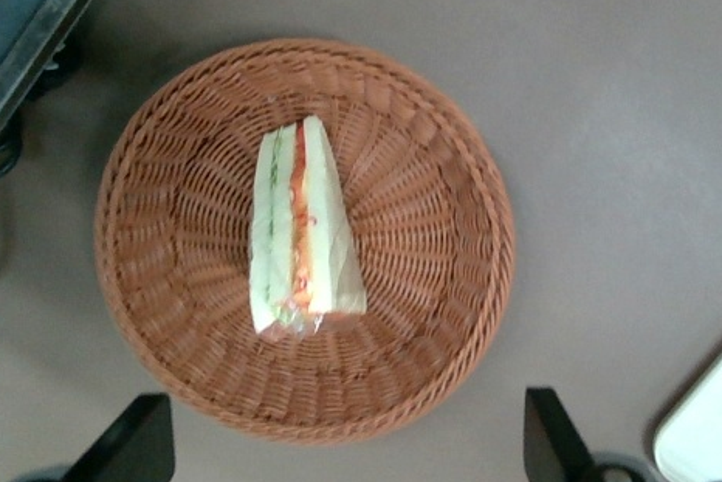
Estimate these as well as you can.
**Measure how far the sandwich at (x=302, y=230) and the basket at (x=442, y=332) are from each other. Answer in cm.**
The basket at (x=442, y=332) lies at a distance from the sandwich at (x=302, y=230) of about 15 centimeters.

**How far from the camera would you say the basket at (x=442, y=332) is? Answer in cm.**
The basket at (x=442, y=332) is at a depth of 46 centimeters.

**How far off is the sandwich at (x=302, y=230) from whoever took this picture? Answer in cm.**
The distance from the camera to the sandwich at (x=302, y=230) is 37 centimeters.

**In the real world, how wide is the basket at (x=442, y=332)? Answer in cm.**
The basket at (x=442, y=332) measures 29 centimeters across.

